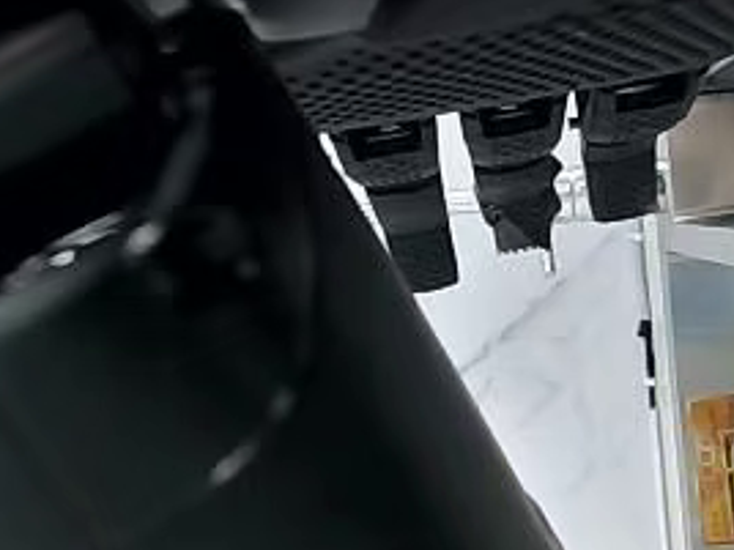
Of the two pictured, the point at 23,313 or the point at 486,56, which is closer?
the point at 23,313

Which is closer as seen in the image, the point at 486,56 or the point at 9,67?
the point at 9,67

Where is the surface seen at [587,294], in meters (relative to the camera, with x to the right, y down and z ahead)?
(0.221, 0.019, 0.820)

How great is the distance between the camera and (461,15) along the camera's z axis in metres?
0.071

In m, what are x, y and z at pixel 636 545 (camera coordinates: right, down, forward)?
(0.270, 0.268, 0.837)

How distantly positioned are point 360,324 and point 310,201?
0.011 m

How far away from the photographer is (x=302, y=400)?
6.3 centimetres

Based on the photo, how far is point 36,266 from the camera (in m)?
0.062

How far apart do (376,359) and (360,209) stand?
1.3 centimetres

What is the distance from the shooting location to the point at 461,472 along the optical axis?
7.2cm

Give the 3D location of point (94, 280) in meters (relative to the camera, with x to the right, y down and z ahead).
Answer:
(-0.018, 0.000, 0.056)

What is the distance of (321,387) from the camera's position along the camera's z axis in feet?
0.210

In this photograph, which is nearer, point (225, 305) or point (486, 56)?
point (225, 305)

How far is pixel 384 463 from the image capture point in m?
0.067

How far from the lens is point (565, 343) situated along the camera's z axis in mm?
828

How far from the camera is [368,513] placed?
67 mm

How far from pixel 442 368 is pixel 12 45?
0.042 metres

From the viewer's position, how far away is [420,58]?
0.081m

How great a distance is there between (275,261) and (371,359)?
0.46 inches
